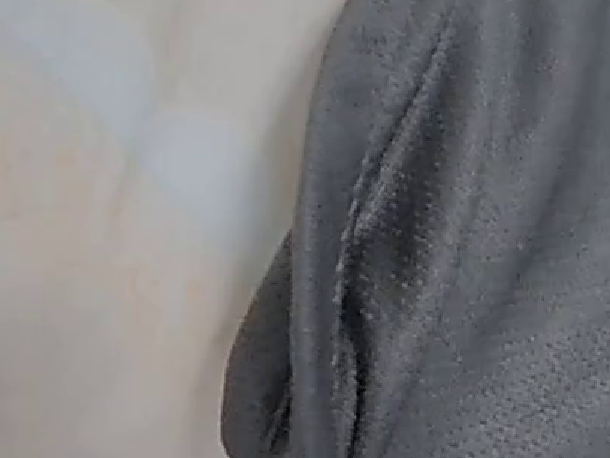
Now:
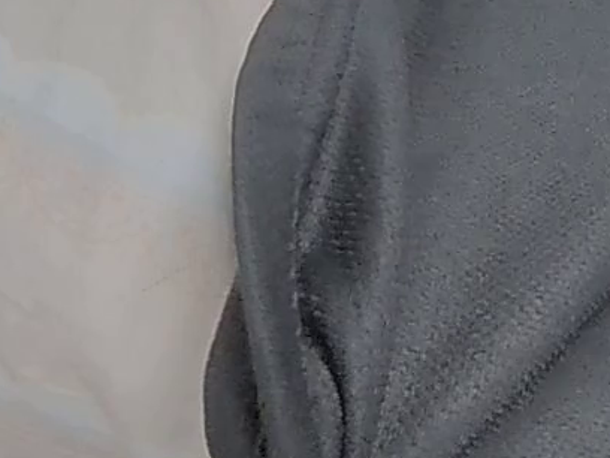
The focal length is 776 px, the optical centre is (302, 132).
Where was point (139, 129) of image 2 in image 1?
[53, 0]
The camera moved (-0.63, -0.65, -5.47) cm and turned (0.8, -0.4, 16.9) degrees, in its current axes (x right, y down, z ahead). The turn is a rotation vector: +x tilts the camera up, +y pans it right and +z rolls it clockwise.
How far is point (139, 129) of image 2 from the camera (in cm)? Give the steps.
Same point in image 1: (53, 0)
Lens distortion: too large to triangulate
Depth by eye ≈ 17.9 cm
